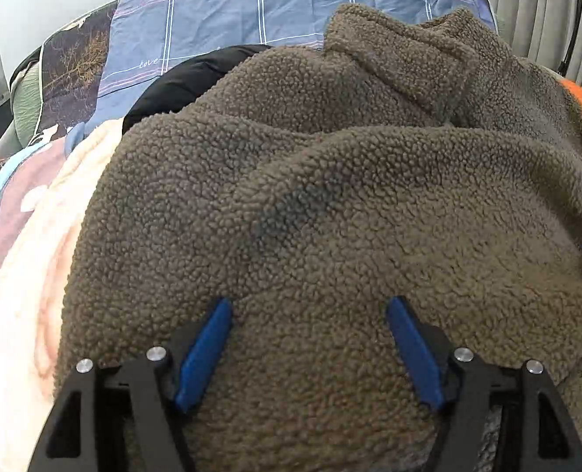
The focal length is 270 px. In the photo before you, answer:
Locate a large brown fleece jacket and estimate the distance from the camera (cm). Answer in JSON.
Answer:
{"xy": [352, 195], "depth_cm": 13.1}

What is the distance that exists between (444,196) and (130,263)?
16.4 centimetres

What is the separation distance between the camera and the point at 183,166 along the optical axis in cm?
12.9

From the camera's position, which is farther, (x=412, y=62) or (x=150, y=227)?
(x=412, y=62)

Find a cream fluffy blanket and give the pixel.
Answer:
[23, 282]

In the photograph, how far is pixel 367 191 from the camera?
131 mm

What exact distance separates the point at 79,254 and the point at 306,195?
11.7 centimetres

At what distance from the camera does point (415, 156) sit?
130 millimetres

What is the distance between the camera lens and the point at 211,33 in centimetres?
65.1

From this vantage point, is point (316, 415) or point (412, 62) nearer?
point (316, 415)

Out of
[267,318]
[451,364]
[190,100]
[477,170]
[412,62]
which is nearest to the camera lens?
[451,364]

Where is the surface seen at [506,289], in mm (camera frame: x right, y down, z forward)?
(100, 26, 94)

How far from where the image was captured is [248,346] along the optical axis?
0.103m

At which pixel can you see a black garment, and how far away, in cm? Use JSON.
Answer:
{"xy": [189, 81], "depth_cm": 18.8}

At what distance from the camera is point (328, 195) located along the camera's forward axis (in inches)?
5.06

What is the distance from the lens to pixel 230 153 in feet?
0.450

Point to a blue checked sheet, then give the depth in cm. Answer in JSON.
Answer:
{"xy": [243, 11], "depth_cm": 63.9}

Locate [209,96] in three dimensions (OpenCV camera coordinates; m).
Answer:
(-0.061, -0.101, 0.172)

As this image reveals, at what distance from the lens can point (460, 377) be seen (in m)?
0.061

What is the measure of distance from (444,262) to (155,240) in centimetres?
13.8

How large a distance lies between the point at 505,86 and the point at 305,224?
9.52 inches
